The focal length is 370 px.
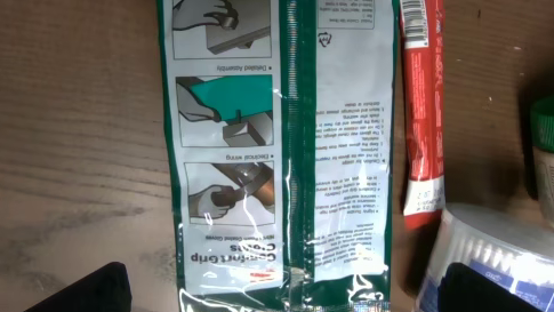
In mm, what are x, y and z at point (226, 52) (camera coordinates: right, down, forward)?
(-26, -54, 194)

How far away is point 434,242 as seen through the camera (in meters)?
0.242

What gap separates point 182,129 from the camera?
0.665 ft

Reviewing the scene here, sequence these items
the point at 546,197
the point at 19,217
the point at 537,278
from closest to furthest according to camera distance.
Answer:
1. the point at 537,278
2. the point at 19,217
3. the point at 546,197

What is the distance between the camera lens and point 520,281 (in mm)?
194

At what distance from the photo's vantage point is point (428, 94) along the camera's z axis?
0.743ft

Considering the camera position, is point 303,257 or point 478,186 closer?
point 303,257

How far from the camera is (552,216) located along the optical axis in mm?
240

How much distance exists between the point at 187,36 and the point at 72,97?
0.241 ft

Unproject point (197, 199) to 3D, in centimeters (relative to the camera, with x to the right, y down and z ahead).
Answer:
(-4.6, 2.5, 21.5)

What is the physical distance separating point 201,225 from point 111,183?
0.189 ft

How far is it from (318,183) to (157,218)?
0.326ft

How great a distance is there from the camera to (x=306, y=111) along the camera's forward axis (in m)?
0.207

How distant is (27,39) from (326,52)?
157 millimetres

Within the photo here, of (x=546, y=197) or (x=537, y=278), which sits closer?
(x=537, y=278)

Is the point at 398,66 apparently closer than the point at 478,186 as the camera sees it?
Yes

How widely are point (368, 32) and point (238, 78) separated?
0.259ft

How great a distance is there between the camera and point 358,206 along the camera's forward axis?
0.764ft

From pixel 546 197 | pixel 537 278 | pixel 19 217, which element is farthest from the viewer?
pixel 546 197

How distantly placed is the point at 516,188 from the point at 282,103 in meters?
0.191

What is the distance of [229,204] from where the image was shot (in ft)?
0.704

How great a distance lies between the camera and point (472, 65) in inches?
9.44

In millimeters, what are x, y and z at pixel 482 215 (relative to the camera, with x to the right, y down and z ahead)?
(135, 39, 241)
